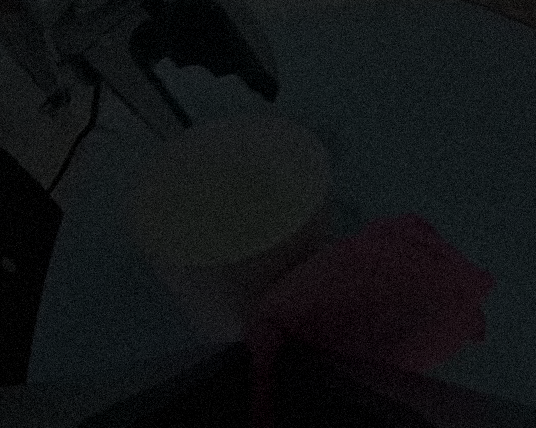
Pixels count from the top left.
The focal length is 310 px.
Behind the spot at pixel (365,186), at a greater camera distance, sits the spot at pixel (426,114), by 5.1 centimetres.
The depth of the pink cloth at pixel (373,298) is 10.2 centimetres.
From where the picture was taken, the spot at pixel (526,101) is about 27.5 centimetres away.
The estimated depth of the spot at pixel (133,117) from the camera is 35.6 centimetres.
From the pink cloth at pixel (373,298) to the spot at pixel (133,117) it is 36.0 centimetres.
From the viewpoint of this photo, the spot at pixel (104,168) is 29.4 centimetres away.
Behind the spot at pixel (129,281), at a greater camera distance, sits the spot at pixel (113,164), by 9.7 centimetres.
